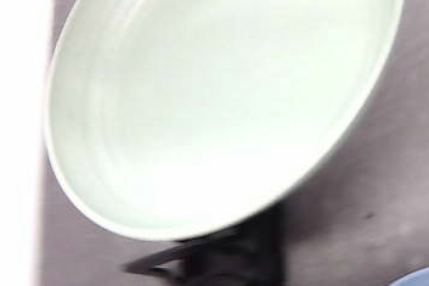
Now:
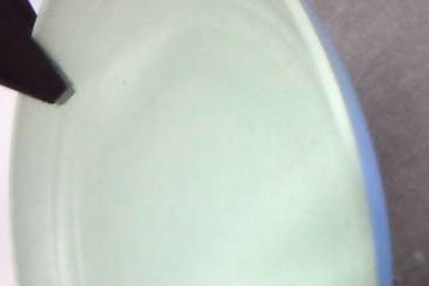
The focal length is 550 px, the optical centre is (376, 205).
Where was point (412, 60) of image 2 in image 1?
out of view
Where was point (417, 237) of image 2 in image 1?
[406, 212]
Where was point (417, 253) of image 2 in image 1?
[403, 225]
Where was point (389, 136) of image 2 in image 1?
[410, 116]
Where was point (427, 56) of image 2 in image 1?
out of view
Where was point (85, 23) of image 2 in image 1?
out of view
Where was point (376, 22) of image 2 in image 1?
out of view
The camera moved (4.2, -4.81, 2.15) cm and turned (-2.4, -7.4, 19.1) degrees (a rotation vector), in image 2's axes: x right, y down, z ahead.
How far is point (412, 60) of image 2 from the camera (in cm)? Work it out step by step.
In image 1: out of view, so can't triangulate
Depth by eye ≈ 36.4 cm
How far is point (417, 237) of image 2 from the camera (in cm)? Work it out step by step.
In image 1: (406, 212)
Lens distortion: small
Corrected for the turn = (406, 212) rotated by (2.4, 7.4, -19.1) degrees = (474, 167)
Disparity in y = 167 - 237 = -70 px
Pixels from centre = 167 - 205 = -38 px
Depth = (focal length · move down - pixels from centre · move ahead) / disparity = (550 · (-4.81) - (-38) · 2.15) / (-70) = (-2645.5 - (-81.7)) / (-70) = -2563.8 / (-70) = 36.6 cm
